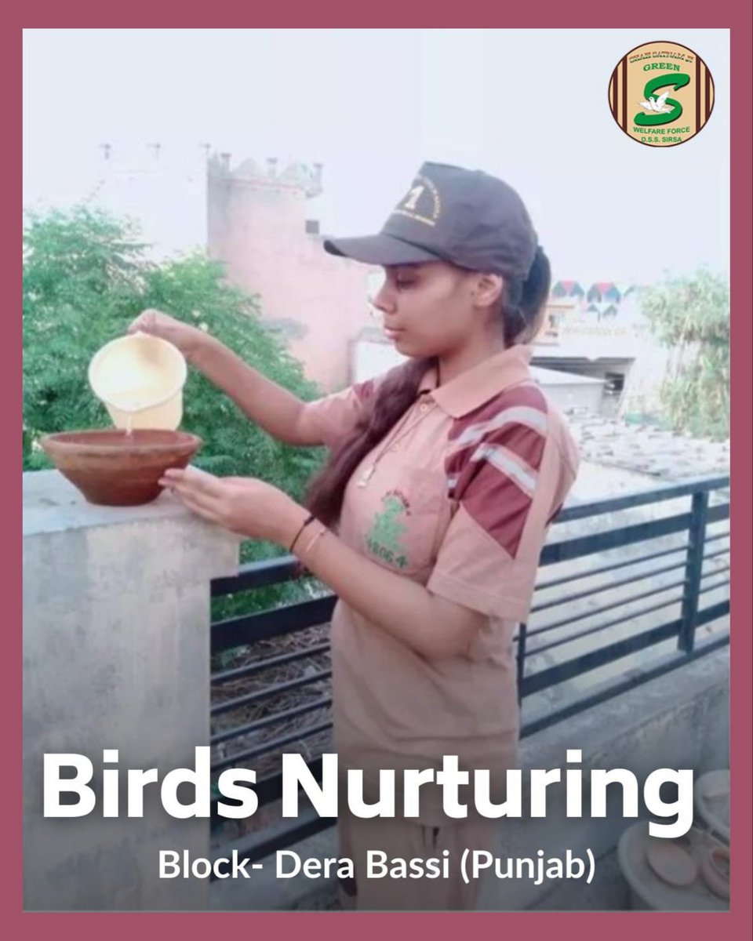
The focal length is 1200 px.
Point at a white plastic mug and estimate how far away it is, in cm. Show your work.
Pixel: (140, 381)
Endpoints: (105, 344), (179, 423)
Size in pixels = √((179 − 105)² + (423 − 344)²) = 108 px
Physical size ≈ 14.0 cm
Distance = focal length × physical size / size in pixels = 1200 × 14.0 / 108 = 155.6 cm
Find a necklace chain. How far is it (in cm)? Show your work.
Pixel: (394, 441)
Endpoints: (356, 485), (425, 403)
Size in pixels = √((425 − 356)² + (485 − 403)²) = 107 px
Physical size ≈ 13.6 cm
Distance = focal length × physical size / size in pixels = 1200 × 13.6 / 107 = 152.5 cm
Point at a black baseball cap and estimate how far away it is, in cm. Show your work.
Pixel: (452, 225)
Endpoints: (325, 240), (529, 221)
Size in pixels = √((529 − 325)² + (240 − 221)²) = 205 px
Physical size ≈ 24.0 cm
Distance = focal length × physical size / size in pixels = 1200 × 24.0 / 205 = 140.5 cm
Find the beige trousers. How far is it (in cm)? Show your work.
Pixel: (408, 850)
Endpoints: (340, 855), (498, 848)
Size in pixels = √((498 − 340)² + (855 − 848)²) = 158 px
Physical size ≈ 20.8 cm
Distance = focal length × physical size / size in pixels = 1200 × 20.8 / 158 = 158.0 cm
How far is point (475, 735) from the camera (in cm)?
153.9
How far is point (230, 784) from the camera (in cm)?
163.9
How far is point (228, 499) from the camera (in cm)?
142.0
